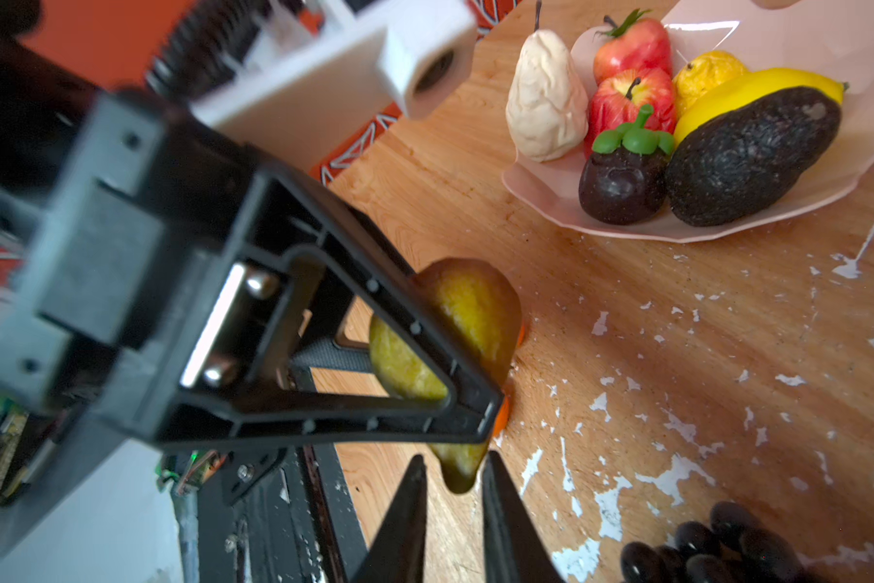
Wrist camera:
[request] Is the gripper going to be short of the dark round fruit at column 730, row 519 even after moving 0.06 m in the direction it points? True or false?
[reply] False
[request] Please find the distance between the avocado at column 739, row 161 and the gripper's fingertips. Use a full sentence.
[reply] Distance from the claw tips to the avocado at column 739, row 161 is estimated at 0.196 m.
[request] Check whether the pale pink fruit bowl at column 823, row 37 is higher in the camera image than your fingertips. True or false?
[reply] True.
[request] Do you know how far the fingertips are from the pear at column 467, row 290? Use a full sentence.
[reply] The pear at column 467, row 290 lies roughly 0.050 m from the fingertips.
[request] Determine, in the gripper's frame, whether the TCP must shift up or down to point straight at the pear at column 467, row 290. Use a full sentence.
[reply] In the end effector's frame, the vertical direction toward the pear at column 467, row 290 is up.
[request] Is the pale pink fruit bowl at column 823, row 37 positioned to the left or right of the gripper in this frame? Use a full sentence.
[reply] To line up with the pale pink fruit bowl, the gripper must shift right.
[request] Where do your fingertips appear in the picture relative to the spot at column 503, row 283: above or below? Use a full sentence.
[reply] In the picture, the fingertips are below the spot at column 503, row 283.
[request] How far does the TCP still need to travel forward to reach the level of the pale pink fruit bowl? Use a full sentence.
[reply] Along where the gripper points, the separation between its tips and the pale pink fruit bowl is 0.219 m.
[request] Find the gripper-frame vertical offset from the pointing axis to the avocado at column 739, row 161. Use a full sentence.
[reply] The gripper's vertical error to the avocado at column 739, row 161, expressed in its own frame, is 0.066 m up.
